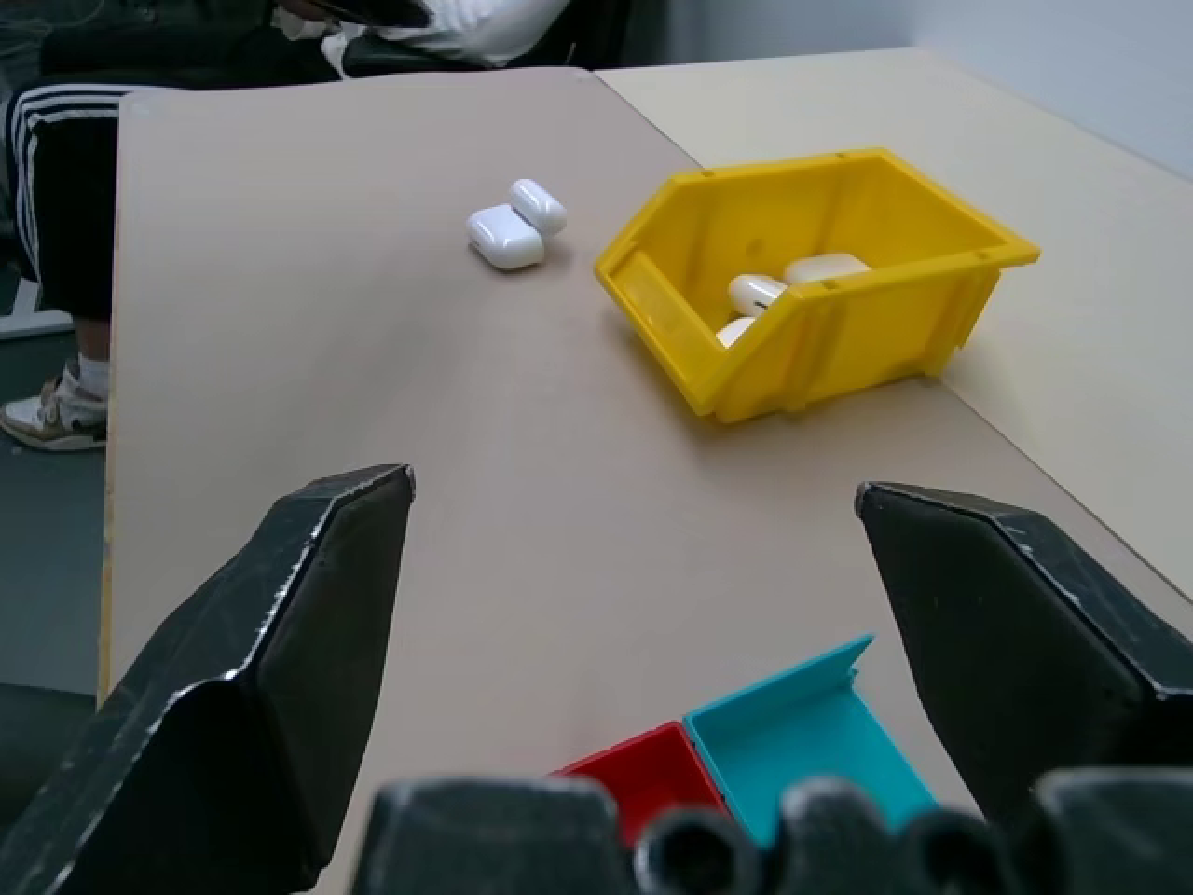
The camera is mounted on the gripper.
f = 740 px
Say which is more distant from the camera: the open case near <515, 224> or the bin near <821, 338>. the open case
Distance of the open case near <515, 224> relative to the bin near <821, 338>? 203 mm
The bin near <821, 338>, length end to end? 187 mm
